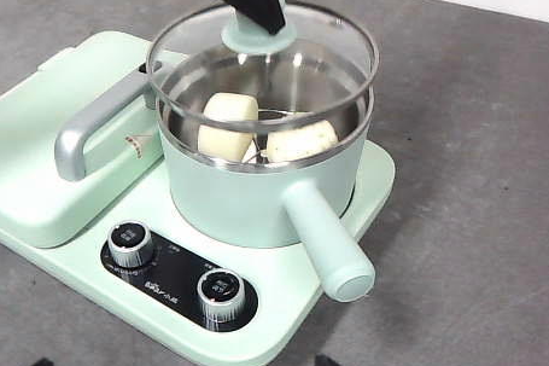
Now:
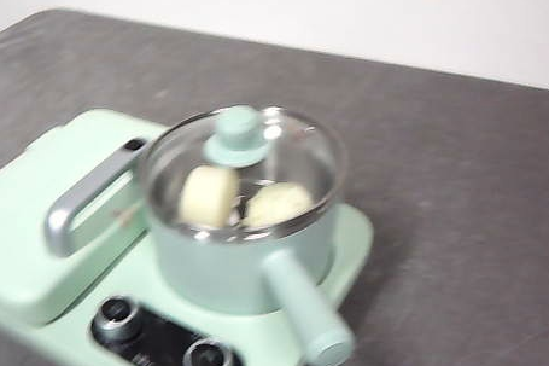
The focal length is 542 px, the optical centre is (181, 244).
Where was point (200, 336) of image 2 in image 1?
[213, 266]
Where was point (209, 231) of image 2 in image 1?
[227, 159]
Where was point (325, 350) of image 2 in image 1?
[344, 283]
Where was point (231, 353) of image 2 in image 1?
[243, 285]
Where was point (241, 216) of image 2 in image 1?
[262, 147]
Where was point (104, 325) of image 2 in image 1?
[115, 251]
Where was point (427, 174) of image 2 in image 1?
[456, 115]
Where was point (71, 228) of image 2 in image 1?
[83, 151]
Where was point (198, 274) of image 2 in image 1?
[215, 203]
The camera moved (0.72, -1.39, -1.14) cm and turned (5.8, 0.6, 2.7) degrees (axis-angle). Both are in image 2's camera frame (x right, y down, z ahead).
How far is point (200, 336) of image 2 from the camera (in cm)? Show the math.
Same point in image 1: (213, 266)
Lens distortion: small
Without the rotation = (213, 266) rotated by (-5.8, -0.6, -2.7) degrees = (210, 320)
Disparity in y = 320 - 336 = -16 px
Pixels from centre = 320 - 244 = 76 px
Depth = (focal length * move down - pixels from centre * move ahead) / disparity = (542 * (-1.39) - 76 * (-1.14)) / (-16) = (-753.38 - (-86.64)) / (-16) = -666.74 / (-16) = 41.7 cm
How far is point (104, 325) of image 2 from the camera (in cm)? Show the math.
Same point in image 1: (115, 251)
Lens distortion: small
Without the rotation = (115, 251) rotated by (-5.8, -0.6, -2.7) degrees = (110, 309)
Disparity in y = 309 - 325 = -16 px
Pixels from centre = 309 - 244 = 65 px
Depth = (focal length * move down - pixels from centre * move ahead) / disparity = (542 * (-1.39) - 65 * (-1.14)) / (-16) = (-753.38 - (-74.1)) / (-16) = -679.28 / (-16) = 42.5 cm
